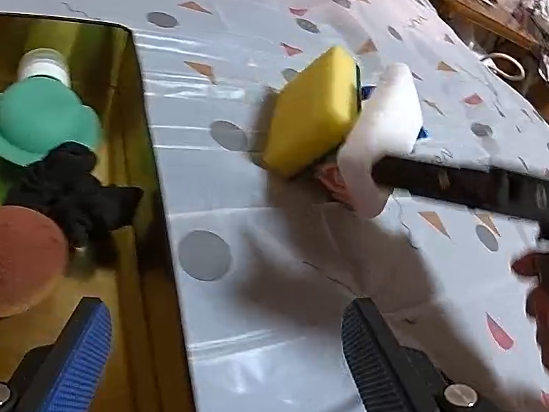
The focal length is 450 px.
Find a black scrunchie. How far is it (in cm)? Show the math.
Pixel: (78, 197)
Endpoints: (30, 164), (121, 228)
Apparent size = √((121 - 30)² + (228 - 164)²) = 111 px
Physical size ≈ 5.3 cm
Distance from the camera = focal length · physical size / apparent size = 450 · 5.3 / 111 = 21.5 cm
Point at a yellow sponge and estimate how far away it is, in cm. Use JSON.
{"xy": [313, 112], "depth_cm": 29.0}
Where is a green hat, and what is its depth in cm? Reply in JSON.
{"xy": [38, 123], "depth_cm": 22.7}
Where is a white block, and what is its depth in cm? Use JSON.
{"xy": [387, 134], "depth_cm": 24.6}
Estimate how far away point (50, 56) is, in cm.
26.3
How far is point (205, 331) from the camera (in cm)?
21.9
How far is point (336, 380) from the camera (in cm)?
22.2
